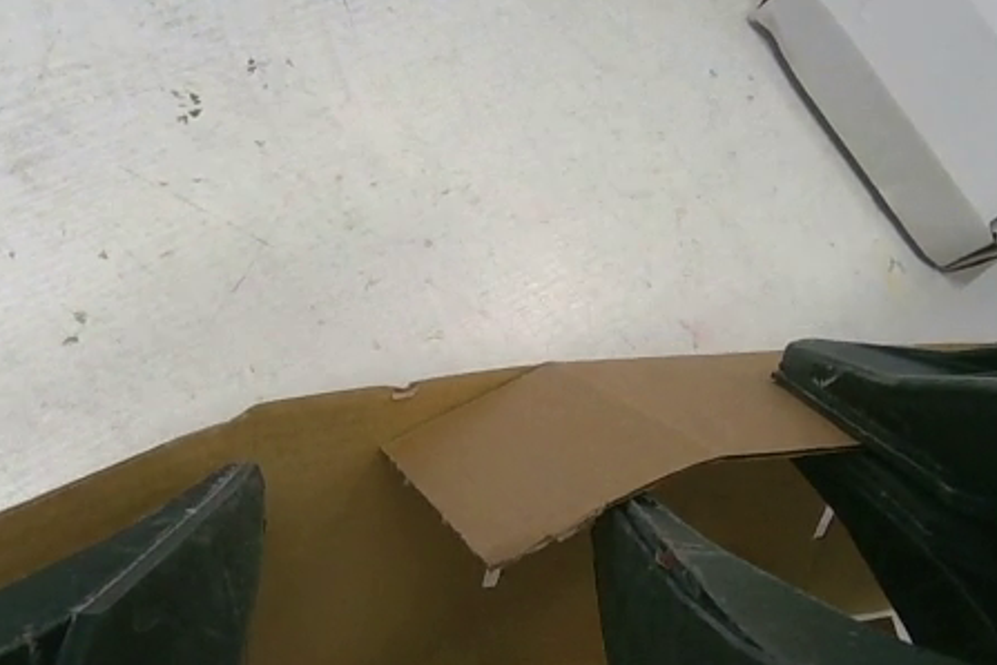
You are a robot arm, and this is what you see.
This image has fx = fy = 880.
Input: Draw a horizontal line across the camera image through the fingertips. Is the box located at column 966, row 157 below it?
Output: No.
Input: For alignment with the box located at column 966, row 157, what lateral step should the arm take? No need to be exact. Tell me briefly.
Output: 196 millimetres right, roughly.
